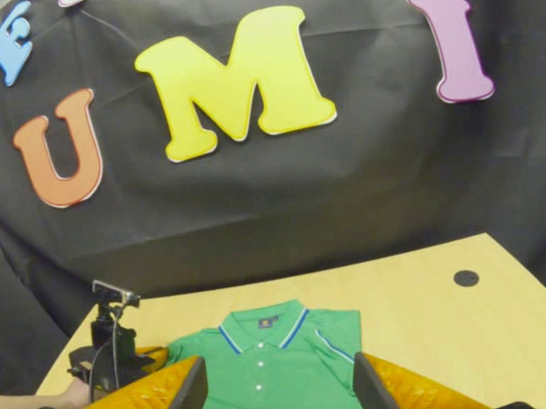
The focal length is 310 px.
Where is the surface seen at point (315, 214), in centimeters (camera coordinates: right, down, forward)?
(9.0, 2.3, 62.8)

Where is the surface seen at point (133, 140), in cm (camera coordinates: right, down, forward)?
(-30.1, -16.5, 59.0)

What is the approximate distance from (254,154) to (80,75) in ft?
1.600

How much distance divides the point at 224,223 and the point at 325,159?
262mm

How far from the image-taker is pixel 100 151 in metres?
0.595

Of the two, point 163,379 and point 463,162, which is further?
point 463,162

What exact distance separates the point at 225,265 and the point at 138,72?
0.546m

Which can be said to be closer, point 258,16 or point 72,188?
point 258,16

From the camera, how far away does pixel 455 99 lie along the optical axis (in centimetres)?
50.8

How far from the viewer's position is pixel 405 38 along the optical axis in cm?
47.8

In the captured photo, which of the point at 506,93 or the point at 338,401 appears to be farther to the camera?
the point at 506,93

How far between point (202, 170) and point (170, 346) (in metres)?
0.419

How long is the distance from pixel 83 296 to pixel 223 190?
617 mm

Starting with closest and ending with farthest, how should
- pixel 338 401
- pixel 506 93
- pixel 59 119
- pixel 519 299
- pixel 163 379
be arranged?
pixel 163 379 < pixel 338 401 < pixel 519 299 < pixel 506 93 < pixel 59 119

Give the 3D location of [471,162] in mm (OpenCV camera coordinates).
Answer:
(441, -123, 561)

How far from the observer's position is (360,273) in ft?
2.081

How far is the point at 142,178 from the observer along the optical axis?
61.6cm

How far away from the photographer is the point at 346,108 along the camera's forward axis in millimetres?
546

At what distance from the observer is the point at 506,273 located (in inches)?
18.40

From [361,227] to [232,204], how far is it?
0.287m

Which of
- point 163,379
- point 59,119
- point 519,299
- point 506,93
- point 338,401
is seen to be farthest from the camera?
point 59,119

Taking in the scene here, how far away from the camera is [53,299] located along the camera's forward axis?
725 millimetres

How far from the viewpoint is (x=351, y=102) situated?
0.542 meters
